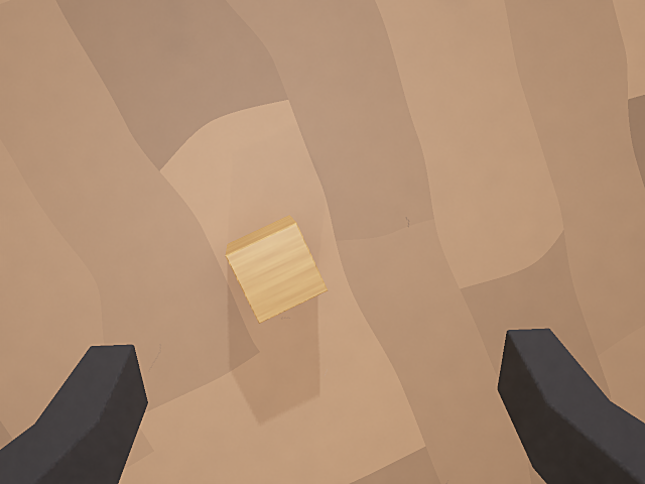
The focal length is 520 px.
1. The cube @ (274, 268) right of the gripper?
nope
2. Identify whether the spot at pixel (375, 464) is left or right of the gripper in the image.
right
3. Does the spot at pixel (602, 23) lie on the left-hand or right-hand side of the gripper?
right
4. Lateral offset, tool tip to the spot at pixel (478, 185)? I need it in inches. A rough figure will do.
right by 2 inches
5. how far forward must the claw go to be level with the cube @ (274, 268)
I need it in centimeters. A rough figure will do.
5 centimeters
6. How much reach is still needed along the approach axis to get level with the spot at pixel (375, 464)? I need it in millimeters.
50 millimeters
